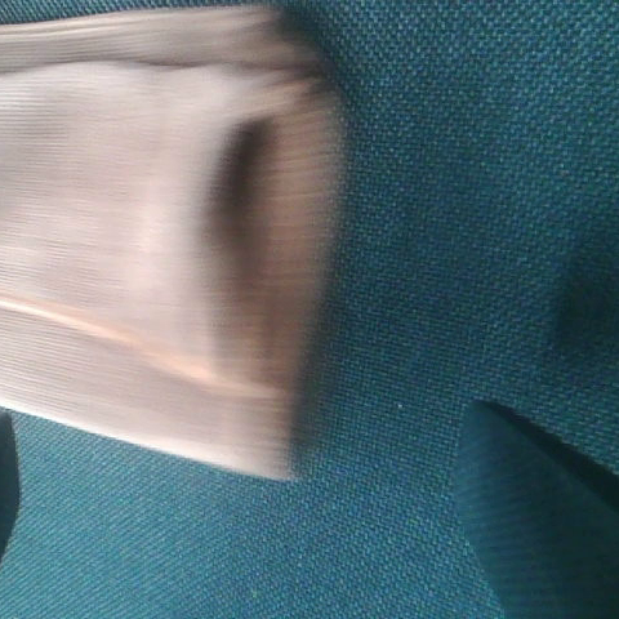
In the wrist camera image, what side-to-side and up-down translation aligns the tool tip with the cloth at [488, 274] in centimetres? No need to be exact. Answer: Needs 7 centimeters right and 2 centimeters up to point at the cloth at [488, 274].
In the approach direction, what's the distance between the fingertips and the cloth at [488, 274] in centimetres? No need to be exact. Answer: That'd be 5 centimeters.
